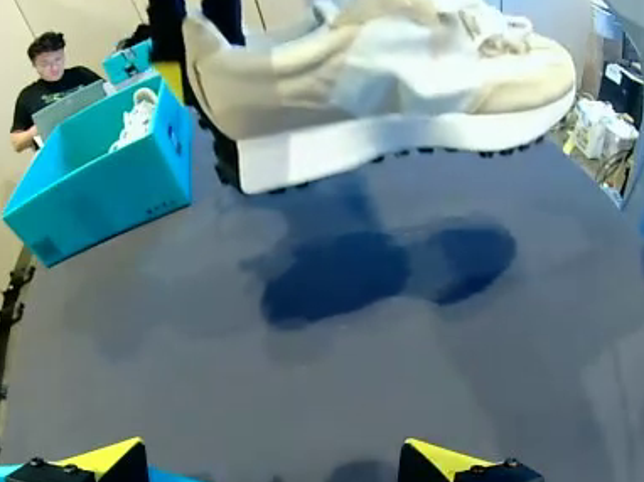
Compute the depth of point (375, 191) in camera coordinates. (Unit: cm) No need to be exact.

around 49 cm

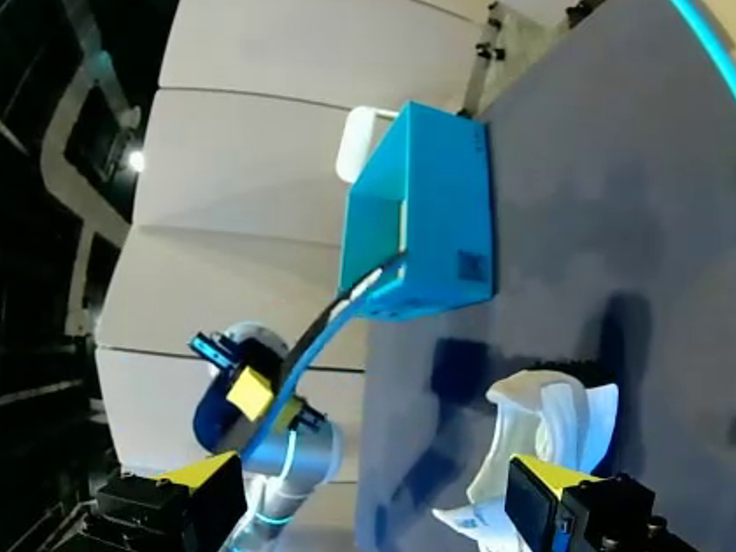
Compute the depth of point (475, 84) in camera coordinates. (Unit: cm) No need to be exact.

around 205 cm

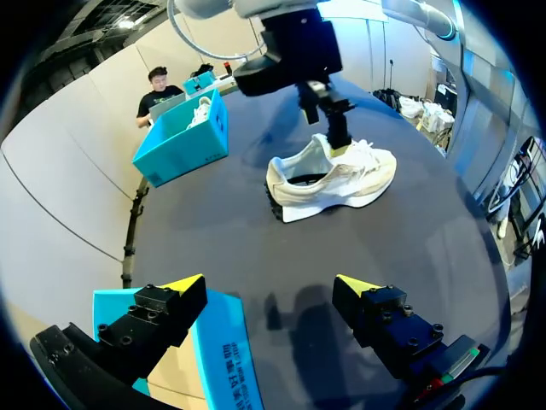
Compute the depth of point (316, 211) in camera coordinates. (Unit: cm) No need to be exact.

around 34 cm

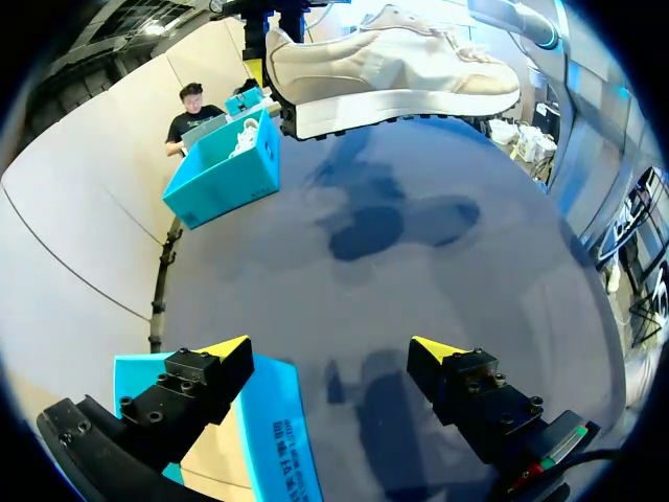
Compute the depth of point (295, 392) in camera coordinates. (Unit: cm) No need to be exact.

around 26 cm

